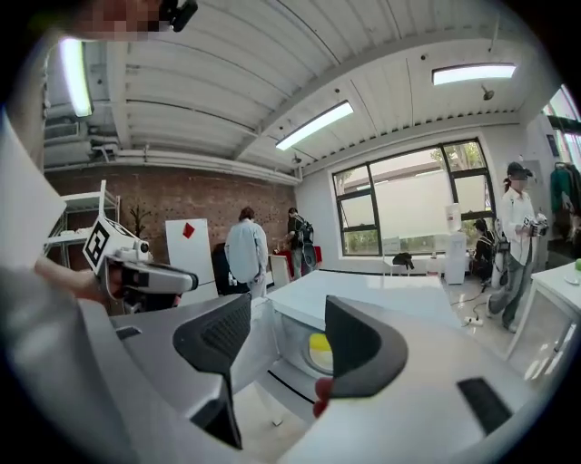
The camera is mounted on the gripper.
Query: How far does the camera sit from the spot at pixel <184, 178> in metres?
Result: about 1.96 m
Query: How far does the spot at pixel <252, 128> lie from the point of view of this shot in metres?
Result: about 1.88 m
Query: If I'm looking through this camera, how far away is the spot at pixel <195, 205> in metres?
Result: about 2.10 m
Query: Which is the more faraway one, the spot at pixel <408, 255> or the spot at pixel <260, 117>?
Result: the spot at pixel <408, 255>
